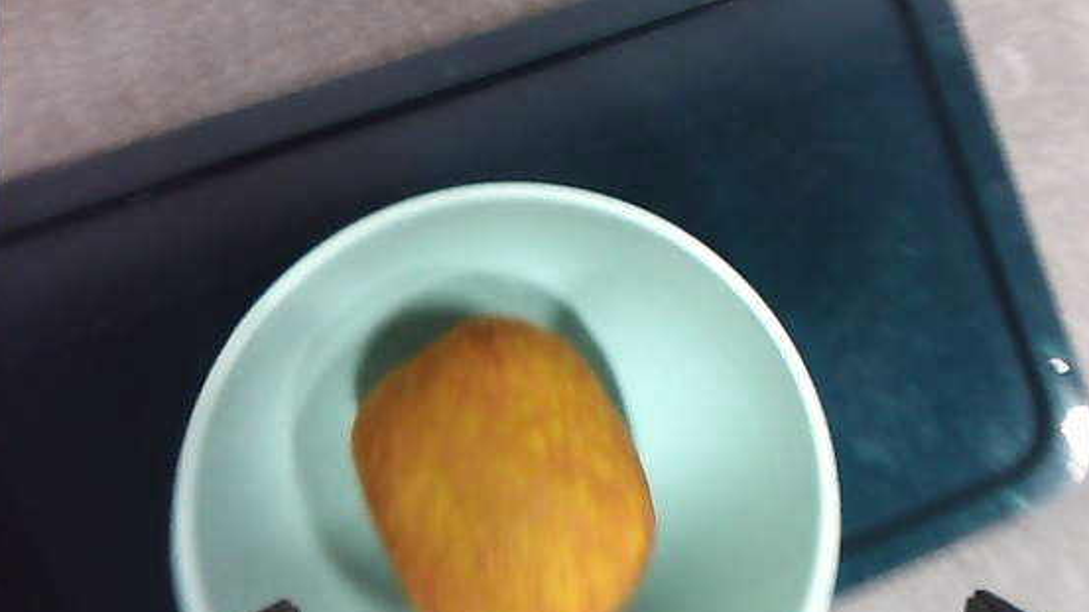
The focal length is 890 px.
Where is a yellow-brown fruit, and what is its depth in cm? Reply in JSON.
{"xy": [505, 489], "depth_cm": 17.6}
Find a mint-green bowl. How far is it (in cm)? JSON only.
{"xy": [751, 376], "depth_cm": 19.0}
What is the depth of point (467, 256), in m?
0.187
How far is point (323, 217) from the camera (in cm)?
21.6
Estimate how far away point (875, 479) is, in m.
0.240
